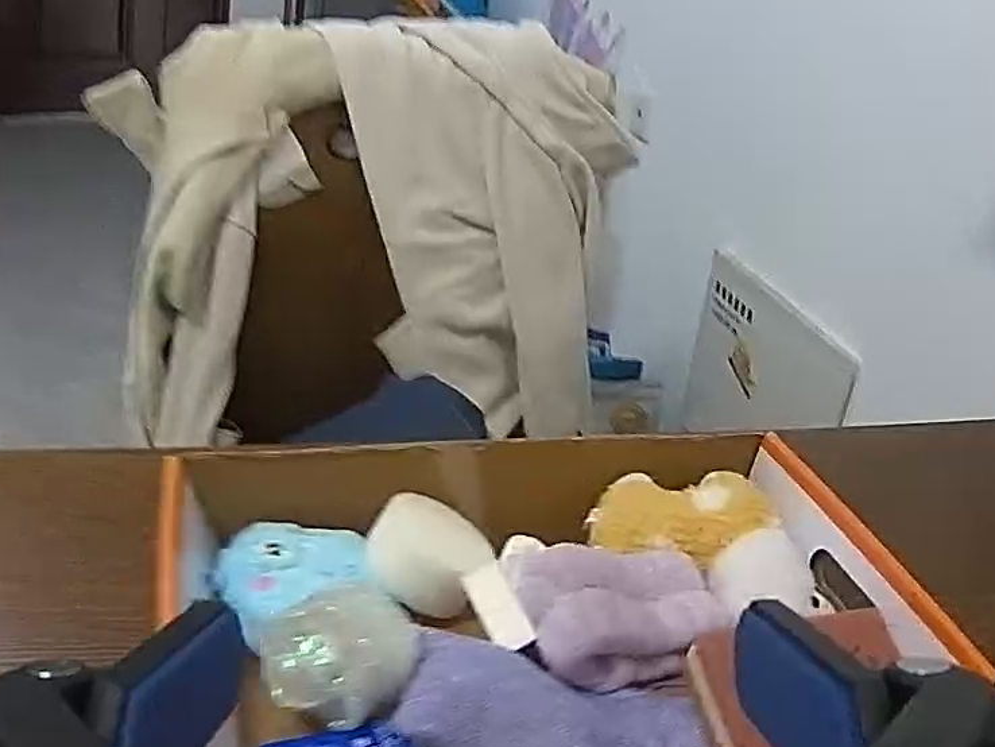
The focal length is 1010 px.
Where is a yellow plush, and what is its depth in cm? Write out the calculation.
Location: (678, 511)
Edge pixels: (585, 521), (778, 521)
Span in the image = 778 − 585 = 193 px
Actual span ≈ 10.0 cm
Depth = focal length × actual span ÷ span in the image = 1010 × 10.0 ÷ 193 = 52.3 cm
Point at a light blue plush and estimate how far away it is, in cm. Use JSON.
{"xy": [281, 569], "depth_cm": 44.4}
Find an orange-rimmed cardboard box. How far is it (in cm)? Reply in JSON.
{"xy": [871, 557], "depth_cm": 45.4}
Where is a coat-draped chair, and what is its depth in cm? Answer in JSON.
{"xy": [388, 225], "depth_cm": 106.9}
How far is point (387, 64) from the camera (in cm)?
104.0
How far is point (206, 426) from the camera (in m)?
1.055
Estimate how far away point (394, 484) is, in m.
0.500
